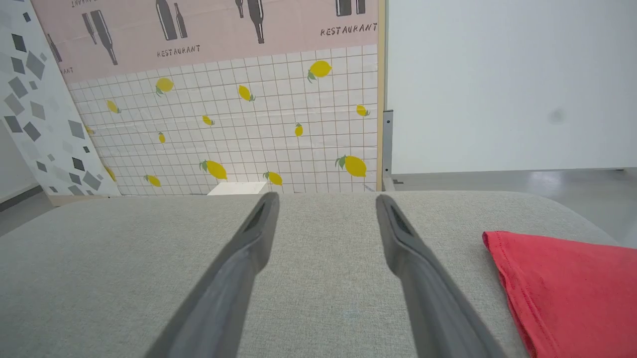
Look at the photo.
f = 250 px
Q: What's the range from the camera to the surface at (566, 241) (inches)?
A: That's 10.8 inches.
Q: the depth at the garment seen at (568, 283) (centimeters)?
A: Looks like 22.8 centimeters.
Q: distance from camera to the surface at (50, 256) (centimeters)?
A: Depth: 35.7 centimeters.
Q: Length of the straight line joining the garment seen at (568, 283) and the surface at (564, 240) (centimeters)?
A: Somewhere around 7.3 centimeters.
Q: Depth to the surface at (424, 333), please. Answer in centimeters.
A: I'd say 6.3 centimeters.
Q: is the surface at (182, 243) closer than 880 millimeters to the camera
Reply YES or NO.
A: YES
